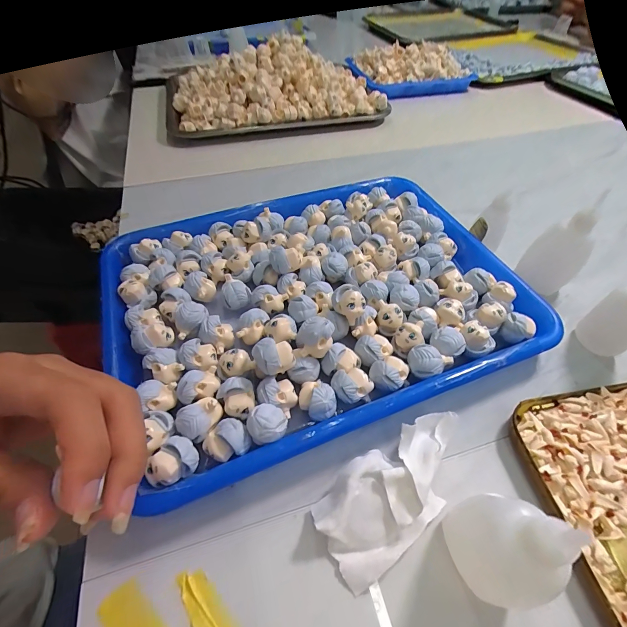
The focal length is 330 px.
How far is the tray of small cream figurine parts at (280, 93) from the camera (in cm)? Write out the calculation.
Edges: (178, 118), (386, 95)
Actual size ≈ 33.6 cm
Apparent size = √((386 - 178)² + (118 - 95)²) = 209 px
Depth = focal length · actual size / apparent size = 330 · 33.6 / 209 = 53.1 cm
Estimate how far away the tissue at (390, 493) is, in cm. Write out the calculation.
Edges: (456, 416), (331, 556)
Actual size ≈ 11.3 cm
Apparent size = √((456 - 331)² + (556 - 416)²) = 188 px
Depth = focal length · actual size / apparent size = 330 · 11.3 / 188 = 19.8 cm
